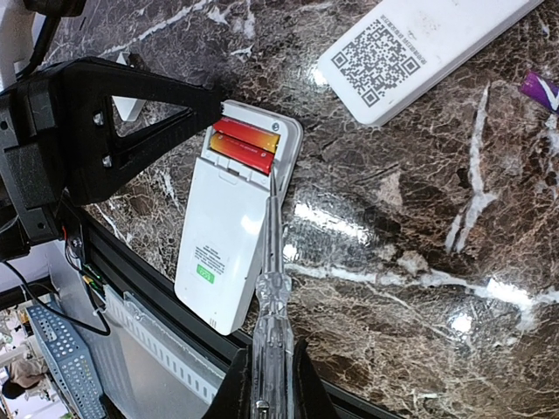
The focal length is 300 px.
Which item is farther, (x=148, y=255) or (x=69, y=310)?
(x=69, y=310)

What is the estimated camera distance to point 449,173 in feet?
0.35

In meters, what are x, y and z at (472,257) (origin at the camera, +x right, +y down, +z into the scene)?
(0.087, 0.020, 0.108)

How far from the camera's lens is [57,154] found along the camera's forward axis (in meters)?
0.10

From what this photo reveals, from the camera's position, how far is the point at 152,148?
0.14 m

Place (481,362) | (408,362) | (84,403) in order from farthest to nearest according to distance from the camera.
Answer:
(84,403), (408,362), (481,362)

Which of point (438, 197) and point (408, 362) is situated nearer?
point (438, 197)

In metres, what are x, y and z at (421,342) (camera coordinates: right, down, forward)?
(0.076, 0.067, 0.128)

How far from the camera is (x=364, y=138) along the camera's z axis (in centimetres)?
12.6

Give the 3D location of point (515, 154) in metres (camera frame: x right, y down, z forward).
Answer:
(0.097, -0.022, 0.090)

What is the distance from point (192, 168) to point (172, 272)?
93mm

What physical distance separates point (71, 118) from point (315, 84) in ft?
0.37

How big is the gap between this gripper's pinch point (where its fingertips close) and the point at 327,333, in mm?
75

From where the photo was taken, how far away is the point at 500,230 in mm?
99

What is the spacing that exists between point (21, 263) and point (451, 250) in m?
0.74

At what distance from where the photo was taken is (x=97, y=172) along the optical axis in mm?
122

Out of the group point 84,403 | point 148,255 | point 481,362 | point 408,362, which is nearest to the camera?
point 481,362

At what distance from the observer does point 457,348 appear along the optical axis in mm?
117

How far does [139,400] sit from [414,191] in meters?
0.50

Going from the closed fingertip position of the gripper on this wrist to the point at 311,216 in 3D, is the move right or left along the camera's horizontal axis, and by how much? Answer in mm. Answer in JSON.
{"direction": "right", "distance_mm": 20}

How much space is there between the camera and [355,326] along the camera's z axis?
14.8cm

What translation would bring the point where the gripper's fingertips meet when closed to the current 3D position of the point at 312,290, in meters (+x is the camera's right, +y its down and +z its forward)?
(0.022, -0.008, 0.065)

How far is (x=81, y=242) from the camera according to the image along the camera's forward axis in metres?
0.33

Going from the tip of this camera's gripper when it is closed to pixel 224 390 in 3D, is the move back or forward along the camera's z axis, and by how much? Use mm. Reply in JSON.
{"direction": "back", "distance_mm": 30}

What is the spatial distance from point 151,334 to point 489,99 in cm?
33.2

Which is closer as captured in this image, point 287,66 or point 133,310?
point 287,66
